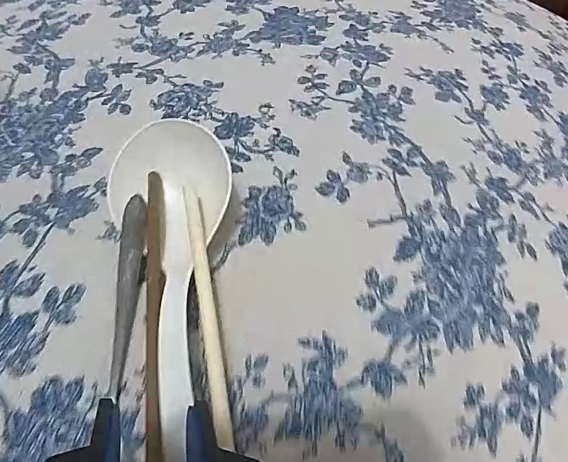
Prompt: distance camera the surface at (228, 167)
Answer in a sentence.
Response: Looking through the camera, the surface at (228, 167) is about 7.7 in away.

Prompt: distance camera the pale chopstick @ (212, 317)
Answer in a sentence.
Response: Looking through the camera, the pale chopstick @ (212, 317) is about 6.8 in away.

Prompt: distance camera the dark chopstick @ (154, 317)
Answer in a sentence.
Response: Looking through the camera, the dark chopstick @ (154, 317) is about 6.8 in away.

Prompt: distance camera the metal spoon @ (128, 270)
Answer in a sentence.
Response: Looking through the camera, the metal spoon @ (128, 270) is about 7.3 in away.

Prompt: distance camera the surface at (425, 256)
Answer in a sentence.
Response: Looking through the camera, the surface at (425, 256) is about 8.7 in away.

